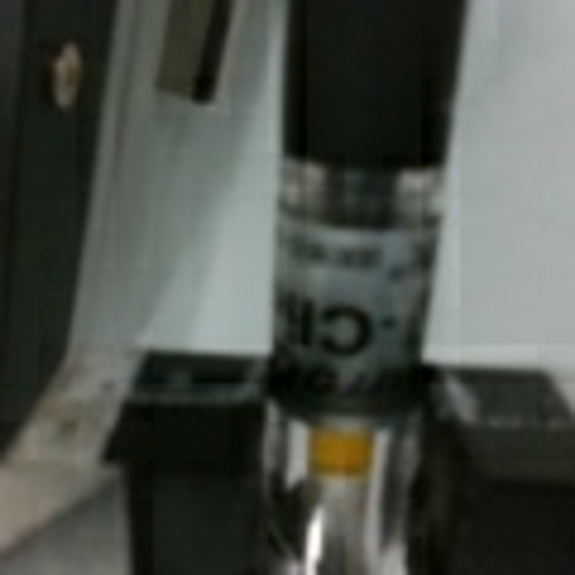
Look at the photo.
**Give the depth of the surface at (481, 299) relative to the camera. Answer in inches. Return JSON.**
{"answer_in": 9.3}

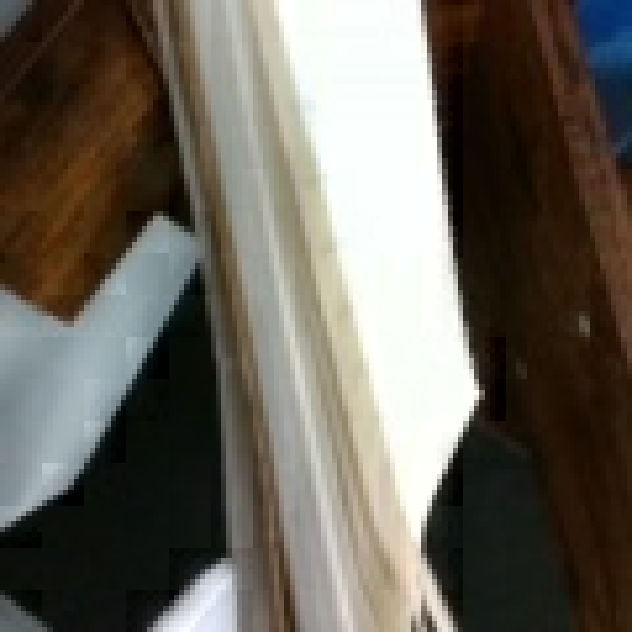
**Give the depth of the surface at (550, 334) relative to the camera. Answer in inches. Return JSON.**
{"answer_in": 11.6}

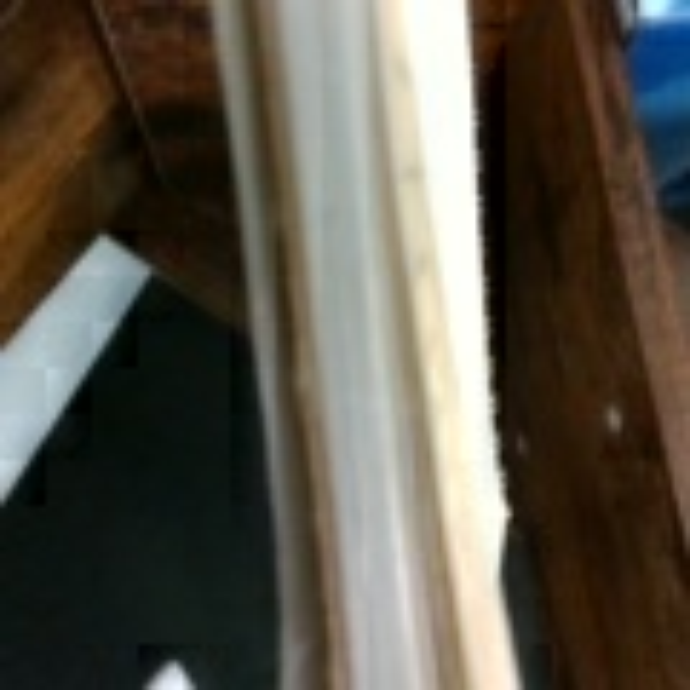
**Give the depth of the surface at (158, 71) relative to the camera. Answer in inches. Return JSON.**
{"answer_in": 11.0}

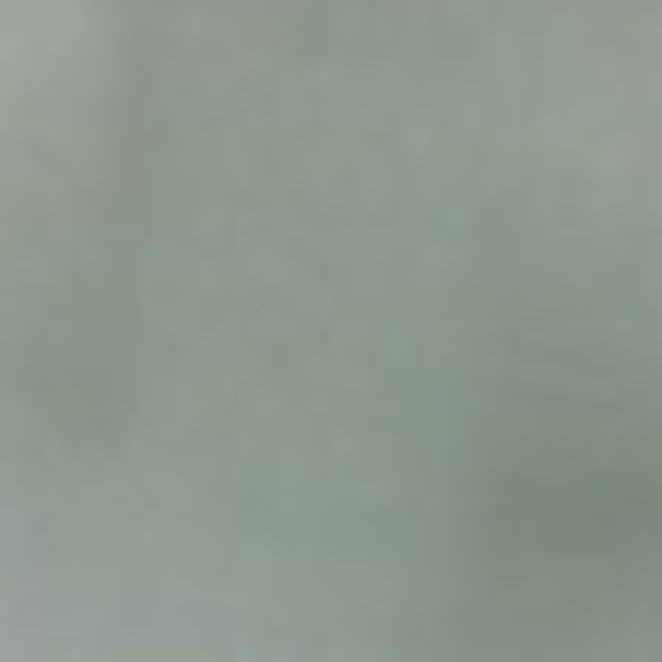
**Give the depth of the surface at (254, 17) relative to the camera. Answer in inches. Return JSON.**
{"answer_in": 4.5}

